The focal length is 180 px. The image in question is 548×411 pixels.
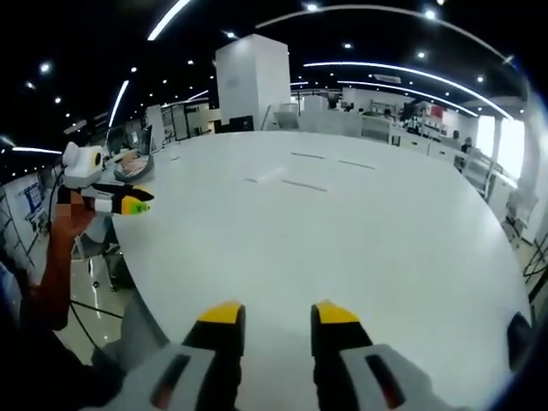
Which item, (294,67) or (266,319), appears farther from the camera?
(294,67)

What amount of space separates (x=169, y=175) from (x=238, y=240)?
0.487 meters

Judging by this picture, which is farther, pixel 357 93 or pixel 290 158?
pixel 357 93

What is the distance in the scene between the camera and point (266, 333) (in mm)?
131

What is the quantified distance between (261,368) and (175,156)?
3.510 ft

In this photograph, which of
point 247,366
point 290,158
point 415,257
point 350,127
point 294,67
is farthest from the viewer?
point 294,67

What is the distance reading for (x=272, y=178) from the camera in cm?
41.7

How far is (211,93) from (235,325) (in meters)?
3.748

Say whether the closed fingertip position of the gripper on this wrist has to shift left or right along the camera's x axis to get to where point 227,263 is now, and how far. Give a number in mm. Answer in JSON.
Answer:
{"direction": "left", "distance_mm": 69}

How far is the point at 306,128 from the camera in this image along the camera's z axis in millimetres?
1381

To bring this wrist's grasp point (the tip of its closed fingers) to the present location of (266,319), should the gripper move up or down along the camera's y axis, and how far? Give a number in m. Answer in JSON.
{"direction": "down", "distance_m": 0.035}

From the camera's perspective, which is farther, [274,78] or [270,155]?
[274,78]

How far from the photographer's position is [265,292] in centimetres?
16.8

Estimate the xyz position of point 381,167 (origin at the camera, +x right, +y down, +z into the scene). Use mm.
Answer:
(326, -157, 478)

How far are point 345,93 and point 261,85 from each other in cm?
426.8

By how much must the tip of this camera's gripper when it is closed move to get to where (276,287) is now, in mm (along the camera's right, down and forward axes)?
(-10, 14, 45)

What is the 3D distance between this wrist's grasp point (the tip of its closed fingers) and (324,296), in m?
0.050

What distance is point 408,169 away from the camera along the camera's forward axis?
1.556ft

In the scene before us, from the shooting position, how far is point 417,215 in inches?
10.04

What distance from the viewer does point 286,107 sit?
2.248 meters

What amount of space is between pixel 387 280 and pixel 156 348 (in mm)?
244

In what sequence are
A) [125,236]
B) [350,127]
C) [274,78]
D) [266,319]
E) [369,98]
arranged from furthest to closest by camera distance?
[369,98]
[274,78]
[350,127]
[125,236]
[266,319]

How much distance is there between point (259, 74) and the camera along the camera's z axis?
6.918 feet

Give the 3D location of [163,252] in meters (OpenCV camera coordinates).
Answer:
(-0.161, 0.049, 0.221)

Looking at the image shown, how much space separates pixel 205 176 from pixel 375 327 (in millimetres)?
508

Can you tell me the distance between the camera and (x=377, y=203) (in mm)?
297

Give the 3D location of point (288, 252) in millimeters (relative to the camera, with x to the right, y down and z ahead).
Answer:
(14, 41, 214)
